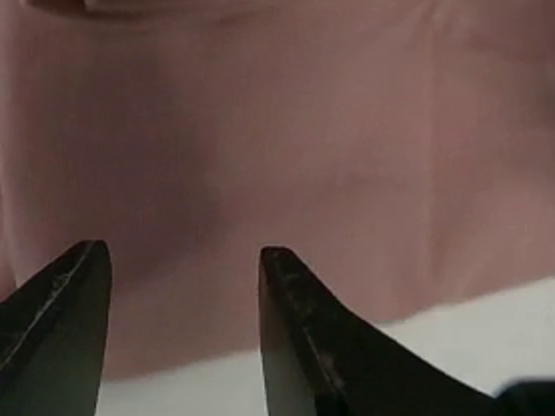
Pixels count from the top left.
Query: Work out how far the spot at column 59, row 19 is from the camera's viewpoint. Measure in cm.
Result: Looks like 15.6cm.
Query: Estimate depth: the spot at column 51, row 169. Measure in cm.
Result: About 16.5cm from the camera.
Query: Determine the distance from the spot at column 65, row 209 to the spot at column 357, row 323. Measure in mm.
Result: 88mm or so.
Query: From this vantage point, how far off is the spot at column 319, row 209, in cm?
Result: 20.5cm from the camera.
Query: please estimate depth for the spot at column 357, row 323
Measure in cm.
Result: Its depth is about 10.3cm.
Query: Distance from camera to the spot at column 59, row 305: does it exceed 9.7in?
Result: no
